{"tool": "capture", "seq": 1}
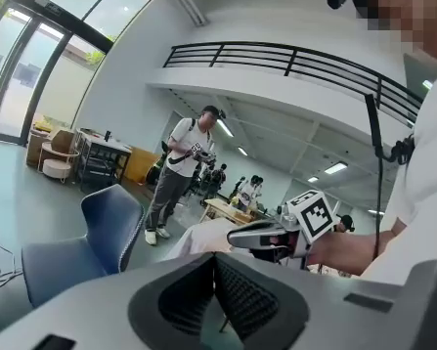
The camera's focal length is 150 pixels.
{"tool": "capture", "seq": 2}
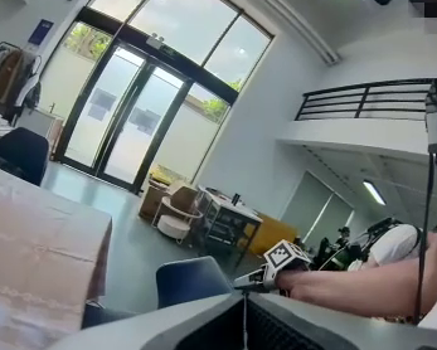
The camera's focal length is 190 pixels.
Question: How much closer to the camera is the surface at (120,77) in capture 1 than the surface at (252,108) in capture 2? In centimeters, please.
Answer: 120 cm.

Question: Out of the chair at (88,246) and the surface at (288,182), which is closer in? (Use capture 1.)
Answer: The chair at (88,246).

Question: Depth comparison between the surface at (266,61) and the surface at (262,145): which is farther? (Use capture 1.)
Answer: The surface at (262,145).

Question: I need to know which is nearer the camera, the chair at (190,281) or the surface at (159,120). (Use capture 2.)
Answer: The chair at (190,281).

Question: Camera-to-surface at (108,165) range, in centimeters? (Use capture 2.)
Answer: 351 cm.

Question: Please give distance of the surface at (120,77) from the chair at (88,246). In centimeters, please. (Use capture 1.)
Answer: 373 cm.

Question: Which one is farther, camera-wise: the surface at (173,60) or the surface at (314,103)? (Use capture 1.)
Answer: The surface at (173,60).

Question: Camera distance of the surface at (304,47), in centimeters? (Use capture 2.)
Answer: 399 cm.

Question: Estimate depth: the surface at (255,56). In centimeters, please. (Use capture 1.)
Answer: 239 cm.

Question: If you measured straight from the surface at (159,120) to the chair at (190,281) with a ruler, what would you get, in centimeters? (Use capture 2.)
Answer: 353 cm.

